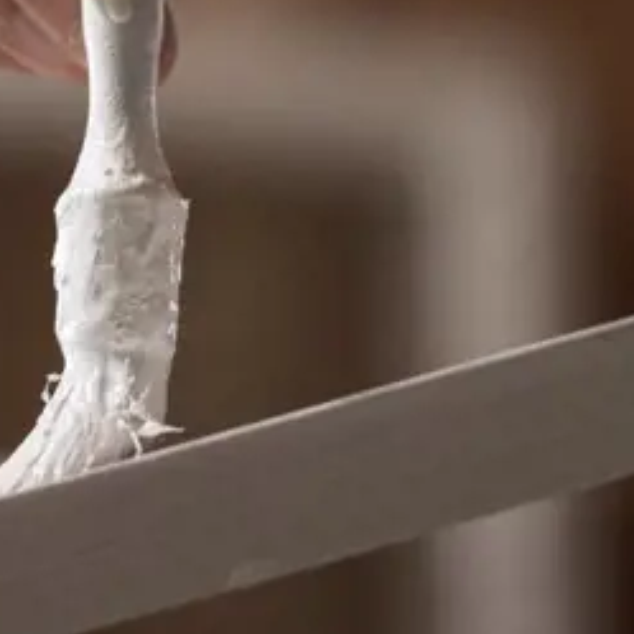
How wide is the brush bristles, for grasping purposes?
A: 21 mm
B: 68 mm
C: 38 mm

A

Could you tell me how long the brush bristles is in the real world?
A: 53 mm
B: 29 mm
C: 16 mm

A

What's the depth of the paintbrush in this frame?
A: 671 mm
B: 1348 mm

A

